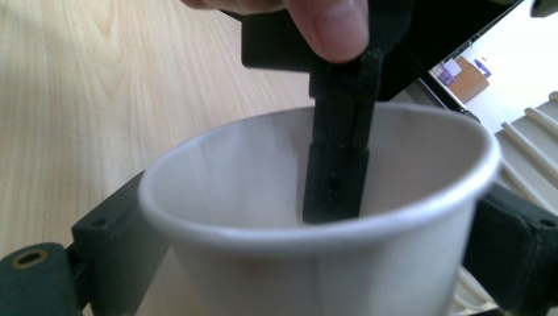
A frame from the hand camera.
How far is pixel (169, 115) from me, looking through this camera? roughly 0.218 m
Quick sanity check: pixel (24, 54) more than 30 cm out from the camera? no
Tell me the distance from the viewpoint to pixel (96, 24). roughly 0.233 m
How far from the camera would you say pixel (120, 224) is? roughly 0.063 m
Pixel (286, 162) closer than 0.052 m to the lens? no
